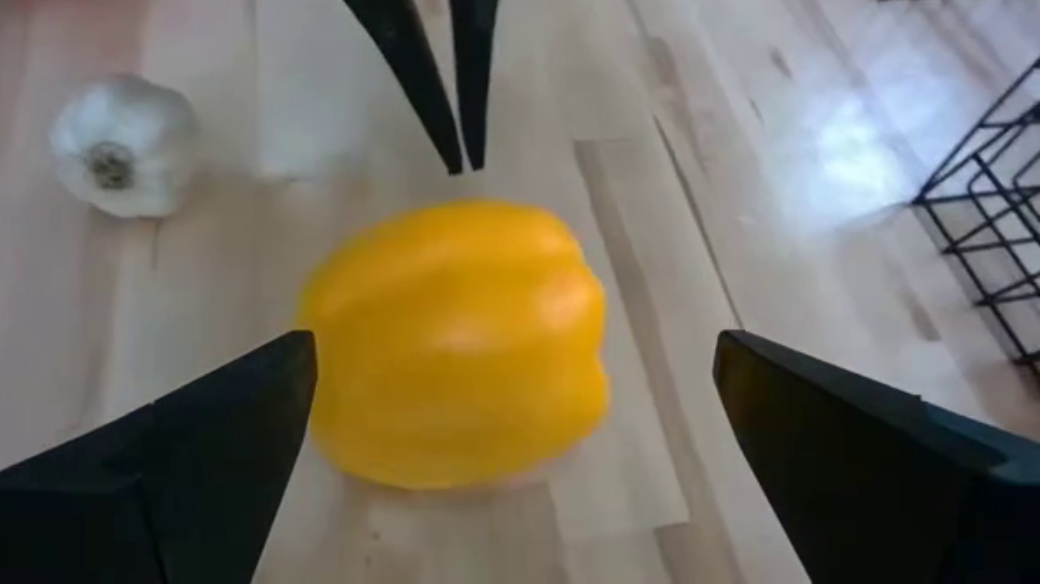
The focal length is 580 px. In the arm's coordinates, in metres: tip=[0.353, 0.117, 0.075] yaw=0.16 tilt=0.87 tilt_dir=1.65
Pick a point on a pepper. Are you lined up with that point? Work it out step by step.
Pepper: pixel (512, 370)
Going straight down, the gripper lands at: (513, 398)
Offset right in the picture ≈ 0.000 m
Offset up in the picture ≈ 0.005 m
Picture right, in the arm's axes = (cos(yaw), sin(yaw)) = (cos(0.16), sin(0.16)) = (0.987, 0.159)
Picture up, in the arm's axes = (-sin(yaw), cos(yaw)) = (-0.159, 0.987)
Move = offset right * picture right + offset up * picture up = 0.000 * (0.987, 0.159) + 0.005 * (-0.159, 0.987) = (-0.001, 0.005) m
New position = tip + move = (0.353, 0.117) + (-0.001, 0.005) = (0.352, 0.122) m
Distance to move = sqrt((-0.001)^2 + 0.005^2) = 0.005 m
Lined up (within 0.02 m)? 0.005 < 0.02, so yes
